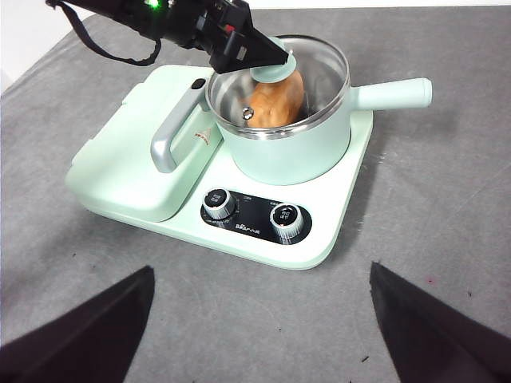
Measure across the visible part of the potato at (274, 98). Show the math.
Real span ≈ 6.0 cm
Endpoints: (251, 98), (303, 98)
Span in the image = 303 - 251 = 52 px
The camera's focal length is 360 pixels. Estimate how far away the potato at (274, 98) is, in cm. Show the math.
Depth = focal length * real span / span in the image = 360 * 6.0 / 52 = 41.5 cm
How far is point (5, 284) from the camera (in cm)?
48.8
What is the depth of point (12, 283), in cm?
48.6
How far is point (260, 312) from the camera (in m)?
0.392
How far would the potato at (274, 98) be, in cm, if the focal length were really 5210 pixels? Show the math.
Depth = focal length * real span / span in the image = 5210 * 6.0 / 52 = 601.2 cm
